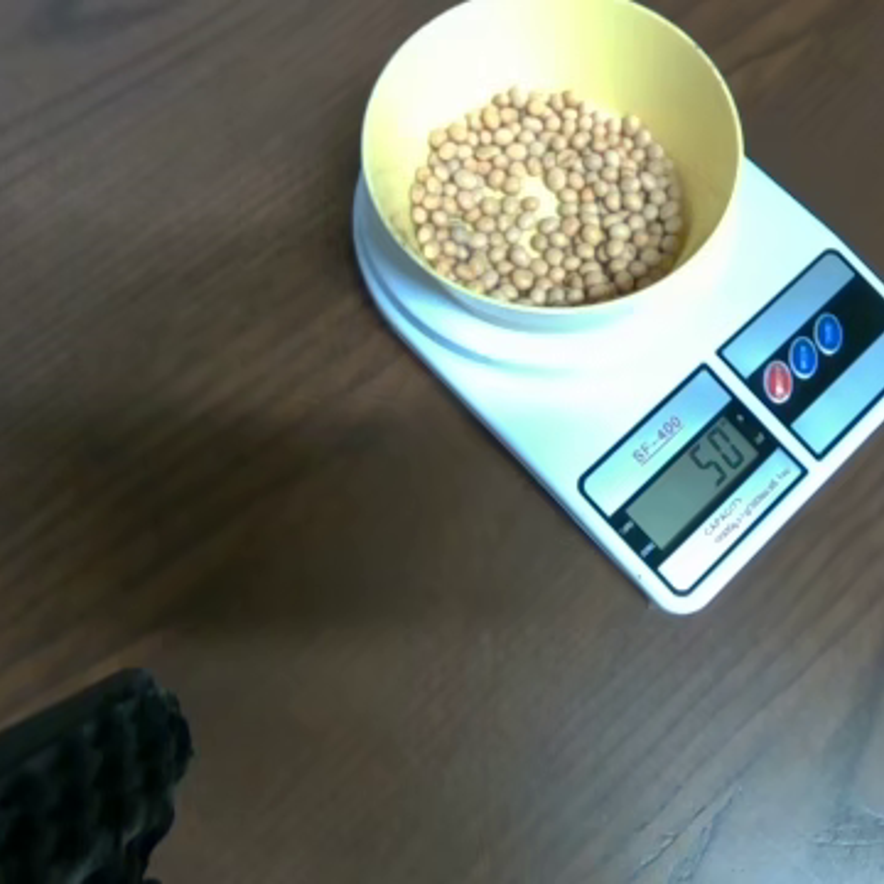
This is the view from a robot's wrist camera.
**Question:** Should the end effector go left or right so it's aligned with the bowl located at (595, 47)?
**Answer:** right

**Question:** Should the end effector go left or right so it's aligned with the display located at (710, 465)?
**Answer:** right

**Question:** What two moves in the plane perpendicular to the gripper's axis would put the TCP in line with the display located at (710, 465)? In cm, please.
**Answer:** 5.4 cm to the right and 6.1 cm down

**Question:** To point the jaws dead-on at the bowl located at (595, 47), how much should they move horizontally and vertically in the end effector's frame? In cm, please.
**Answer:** 1.3 cm to the right and 7.4 cm up

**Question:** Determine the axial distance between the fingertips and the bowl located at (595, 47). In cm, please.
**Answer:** around 25.2 cm

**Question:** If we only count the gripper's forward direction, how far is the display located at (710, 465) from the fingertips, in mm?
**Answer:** around 183 mm

